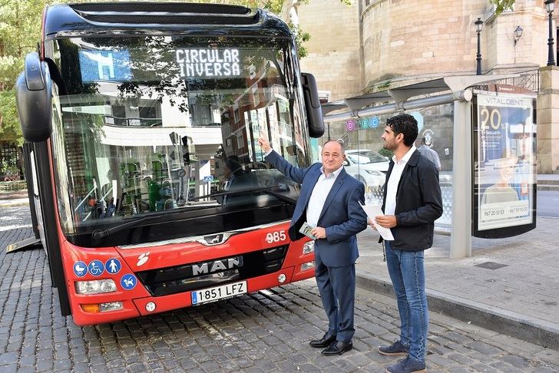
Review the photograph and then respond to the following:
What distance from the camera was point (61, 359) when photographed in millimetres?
4070

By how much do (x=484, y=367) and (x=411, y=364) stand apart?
2.09ft

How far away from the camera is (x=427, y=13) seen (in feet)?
95.3

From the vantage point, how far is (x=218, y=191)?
4.26 m

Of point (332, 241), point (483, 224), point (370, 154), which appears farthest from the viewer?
point (370, 154)

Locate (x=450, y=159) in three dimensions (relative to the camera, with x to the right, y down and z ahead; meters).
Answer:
(2.50, -0.40, 6.80)

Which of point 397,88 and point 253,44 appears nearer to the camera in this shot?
point 253,44

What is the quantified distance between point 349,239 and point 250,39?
2179mm

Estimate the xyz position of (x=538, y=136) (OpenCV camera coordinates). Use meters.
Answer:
(11.69, -2.23, 20.94)

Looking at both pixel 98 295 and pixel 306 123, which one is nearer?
pixel 98 295

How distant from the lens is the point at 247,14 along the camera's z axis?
4.78 m

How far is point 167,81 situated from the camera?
4.12 meters

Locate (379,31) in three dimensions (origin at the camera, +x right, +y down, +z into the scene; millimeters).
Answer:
(6869, -10659, 31812)

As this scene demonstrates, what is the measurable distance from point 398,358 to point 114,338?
8.85ft

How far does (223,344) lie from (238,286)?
53 cm

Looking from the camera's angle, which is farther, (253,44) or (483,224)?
(483,224)

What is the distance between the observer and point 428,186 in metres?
3.18

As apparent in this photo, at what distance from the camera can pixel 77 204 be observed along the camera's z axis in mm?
3840

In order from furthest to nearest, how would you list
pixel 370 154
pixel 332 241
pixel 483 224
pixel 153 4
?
pixel 370 154
pixel 483 224
pixel 153 4
pixel 332 241

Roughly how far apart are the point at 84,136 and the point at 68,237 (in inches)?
33.4

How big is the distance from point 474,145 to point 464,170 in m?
0.39

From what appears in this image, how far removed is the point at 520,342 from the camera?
3.99 m

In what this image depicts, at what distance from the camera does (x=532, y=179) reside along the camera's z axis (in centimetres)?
718
